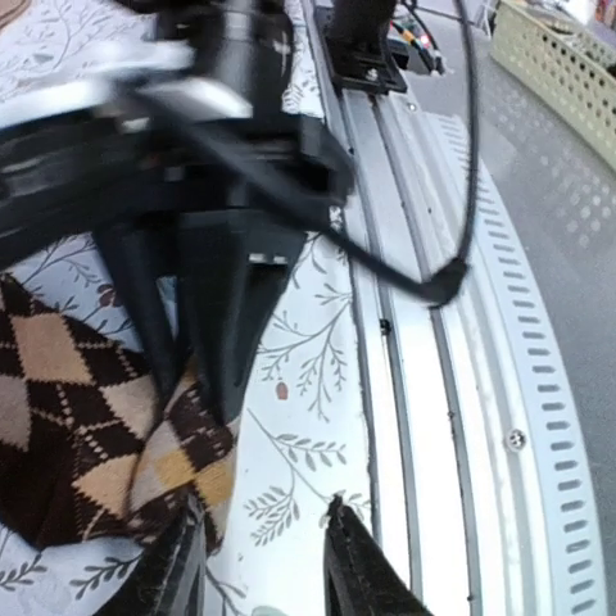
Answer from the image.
Looking at the gripper, is the fabric at (51, 404) off to its left or its right?

With respect to the fingers, the fabric at (51, 404) is located on the left.

Would the hand remain short of the fabric at (51, 404) following a 3 centimeters forward move along its axis? Reply YES or NO.

YES

